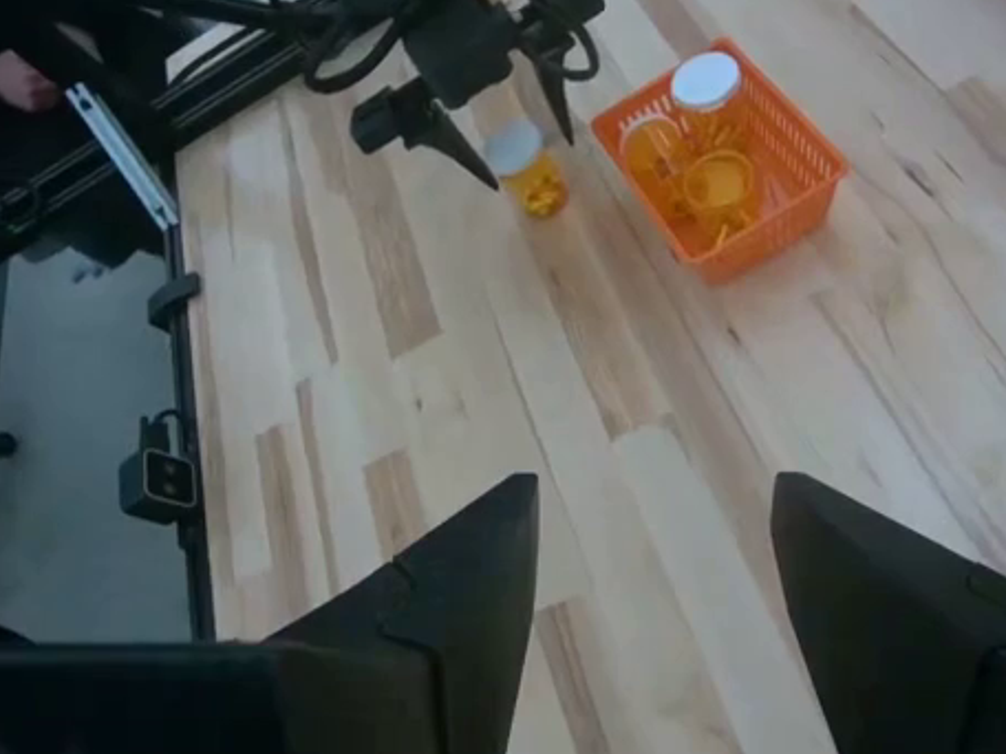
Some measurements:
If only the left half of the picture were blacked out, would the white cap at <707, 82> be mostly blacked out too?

no

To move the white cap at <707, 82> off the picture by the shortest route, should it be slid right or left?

right

